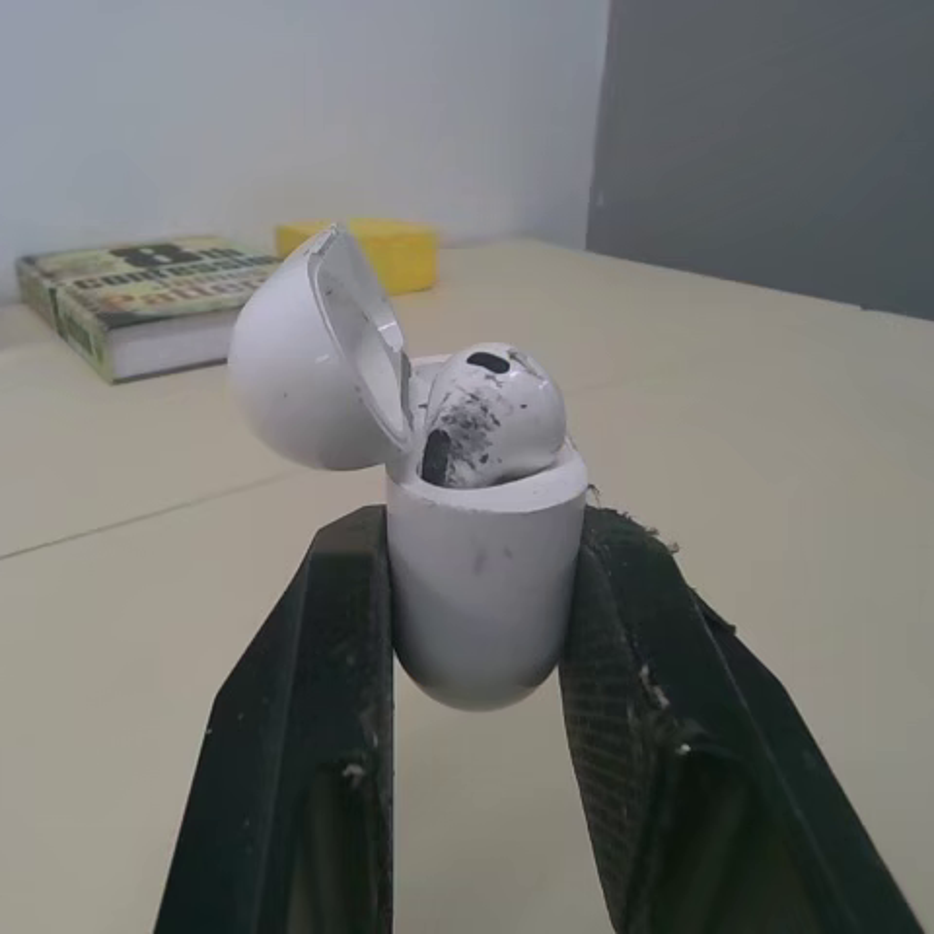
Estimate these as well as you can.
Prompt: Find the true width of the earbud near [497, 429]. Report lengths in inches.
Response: 0.5 in

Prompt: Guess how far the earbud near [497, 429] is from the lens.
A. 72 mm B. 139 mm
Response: A. 72 mm

